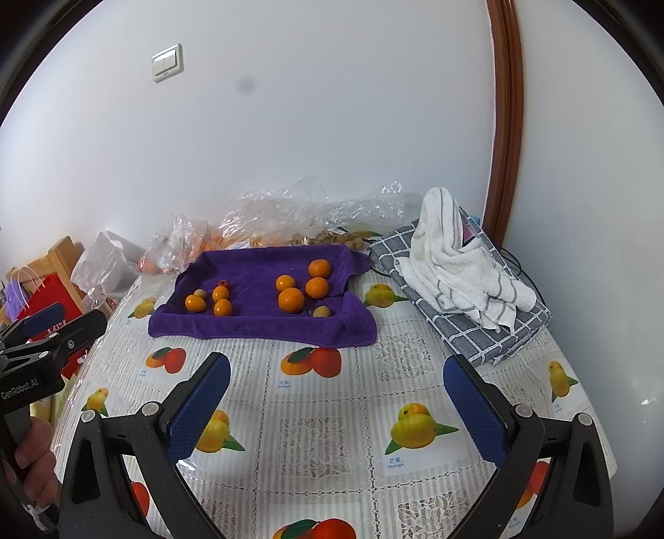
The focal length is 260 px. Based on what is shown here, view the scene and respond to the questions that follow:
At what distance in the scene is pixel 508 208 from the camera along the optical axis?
536 mm

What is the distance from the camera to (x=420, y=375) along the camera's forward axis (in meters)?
0.308

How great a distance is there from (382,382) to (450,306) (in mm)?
153

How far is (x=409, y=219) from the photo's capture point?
526 mm

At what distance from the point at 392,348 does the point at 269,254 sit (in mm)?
317

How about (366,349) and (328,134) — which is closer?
(366,349)

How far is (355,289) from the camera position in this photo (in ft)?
1.498

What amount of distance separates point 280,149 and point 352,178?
0.589ft

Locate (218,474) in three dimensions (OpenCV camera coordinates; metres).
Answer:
(-0.132, 0.217, 0.204)

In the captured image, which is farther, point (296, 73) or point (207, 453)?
point (296, 73)

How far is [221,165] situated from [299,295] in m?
0.387

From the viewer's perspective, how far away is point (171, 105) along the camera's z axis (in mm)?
407

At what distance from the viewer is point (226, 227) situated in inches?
21.29

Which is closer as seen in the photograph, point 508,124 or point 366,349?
point 366,349

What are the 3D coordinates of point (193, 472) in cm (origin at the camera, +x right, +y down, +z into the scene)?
(-16.6, 22.2, 20.2)

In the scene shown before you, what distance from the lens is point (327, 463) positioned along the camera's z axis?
22.3cm

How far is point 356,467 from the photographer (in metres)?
0.218

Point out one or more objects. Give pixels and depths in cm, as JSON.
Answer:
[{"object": "pale fruit", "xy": [321, 311], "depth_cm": 38.2}, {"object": "grey checked cloth", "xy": [477, 331], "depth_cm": 32.5}, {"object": "purple towel", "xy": [257, 327], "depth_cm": 36.3}]
